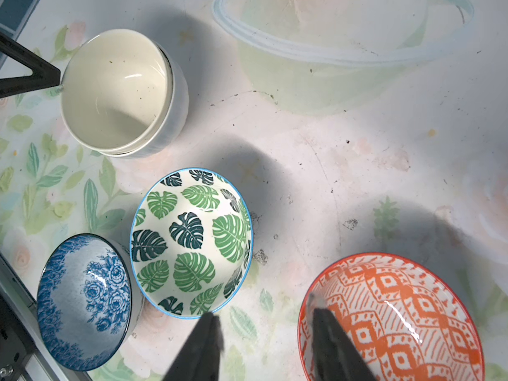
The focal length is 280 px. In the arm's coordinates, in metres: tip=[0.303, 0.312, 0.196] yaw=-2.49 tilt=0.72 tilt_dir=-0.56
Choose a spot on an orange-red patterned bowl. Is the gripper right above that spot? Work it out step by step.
Orange-red patterned bowl: pixel (398, 330)
Spot straight below the gripper: (315, 258)
Offset right in the image ≈ 0.066 m
Offset up in the image ≈ -0.049 m
Image right, in the arm's axes = (cos(yaw), sin(yaw)) = (cos(-2.49), sin(-2.49)) = (-0.795, -0.606)
Image up, in the arm's axes = (-sin(yaw), cos(yaw)) = (0.606, -0.795)
Move = offset right × image right + offset up × image up = 0.066 × (-0.795, -0.606) + (-0.049) × (0.606, -0.795) = (-0.082, -0.001) m
Goal = tip + move = (0.303, 0.312) + (-0.082, -0.001) = (0.221, 0.311) m
Length of the move = √((-0.082)² + (-0.001)²) = 0.082 m
Lined up (within 0.02 m)? 0.082 ≥ 0.02, so no
